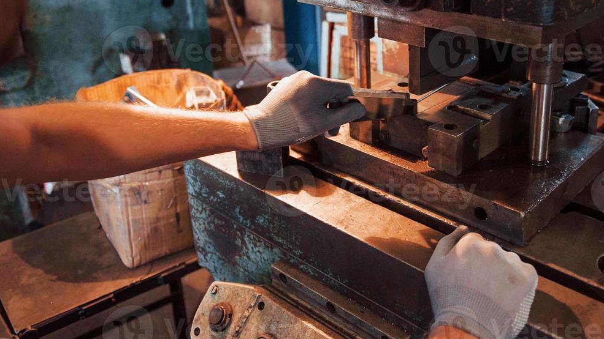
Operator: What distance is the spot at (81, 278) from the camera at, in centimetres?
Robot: 124.3 cm
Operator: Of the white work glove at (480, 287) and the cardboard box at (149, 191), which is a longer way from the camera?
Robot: the cardboard box
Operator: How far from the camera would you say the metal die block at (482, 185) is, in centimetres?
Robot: 79.8 cm
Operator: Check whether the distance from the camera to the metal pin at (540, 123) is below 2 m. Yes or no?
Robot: yes
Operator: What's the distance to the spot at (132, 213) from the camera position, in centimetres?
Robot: 126.1 cm
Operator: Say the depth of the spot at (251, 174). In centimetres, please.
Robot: 94.0 cm
